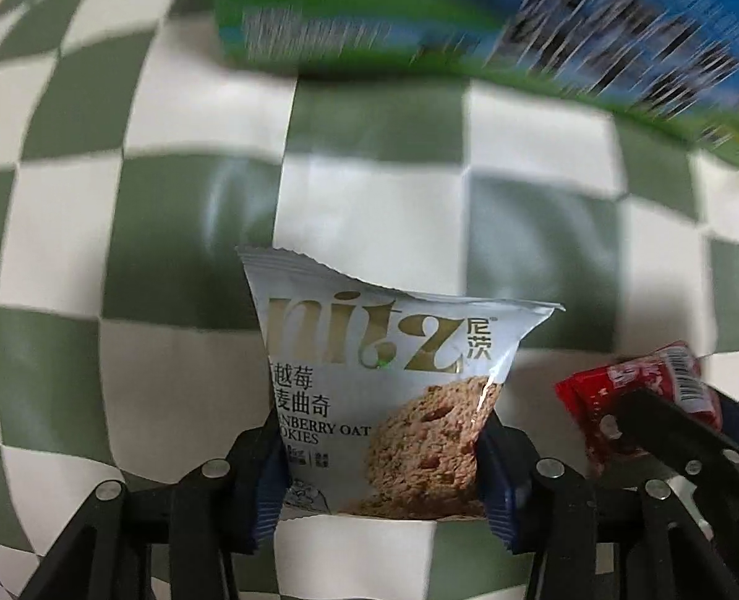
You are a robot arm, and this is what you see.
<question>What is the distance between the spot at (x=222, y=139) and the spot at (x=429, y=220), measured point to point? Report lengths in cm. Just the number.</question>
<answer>9.2</answer>
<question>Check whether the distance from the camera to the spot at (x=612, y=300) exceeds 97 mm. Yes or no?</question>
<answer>Yes</answer>
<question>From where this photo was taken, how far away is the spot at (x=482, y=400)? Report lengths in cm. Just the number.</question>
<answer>8.7</answer>
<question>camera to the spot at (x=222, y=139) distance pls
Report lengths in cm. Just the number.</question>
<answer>13.8</answer>
